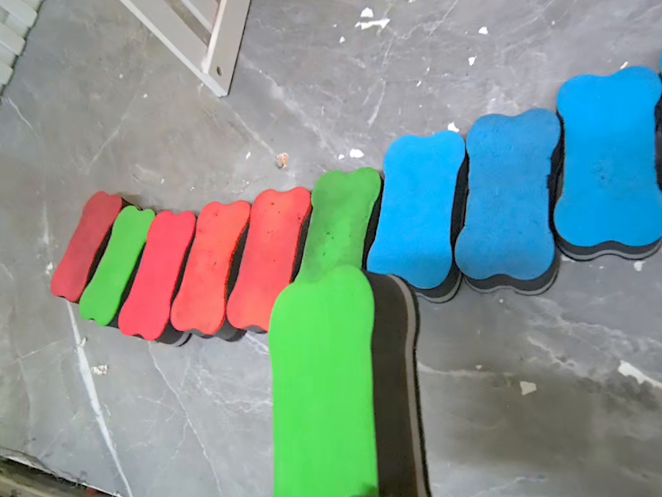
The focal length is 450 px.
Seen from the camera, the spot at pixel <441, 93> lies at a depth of 232 mm.
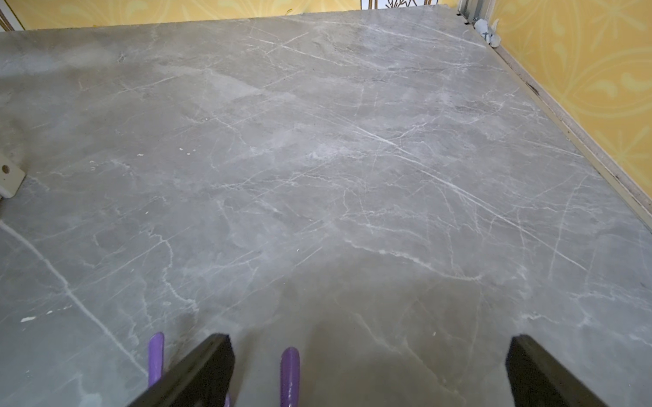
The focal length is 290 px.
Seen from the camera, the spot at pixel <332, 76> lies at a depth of 304 mm.
